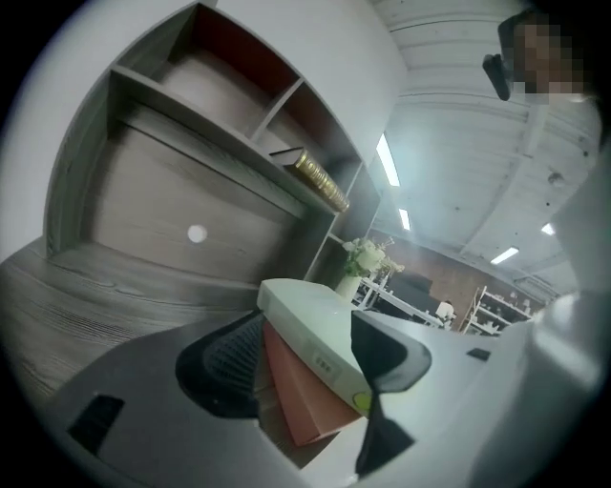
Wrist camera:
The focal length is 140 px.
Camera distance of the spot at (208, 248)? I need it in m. About 0.351 m
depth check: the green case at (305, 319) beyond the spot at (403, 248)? No
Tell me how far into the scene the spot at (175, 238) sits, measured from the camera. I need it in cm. About 28.5 cm
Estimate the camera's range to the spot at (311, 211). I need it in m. About 0.504 m
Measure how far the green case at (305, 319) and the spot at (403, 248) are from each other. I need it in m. About 5.649 m
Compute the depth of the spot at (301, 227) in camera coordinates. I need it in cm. About 51.3 cm
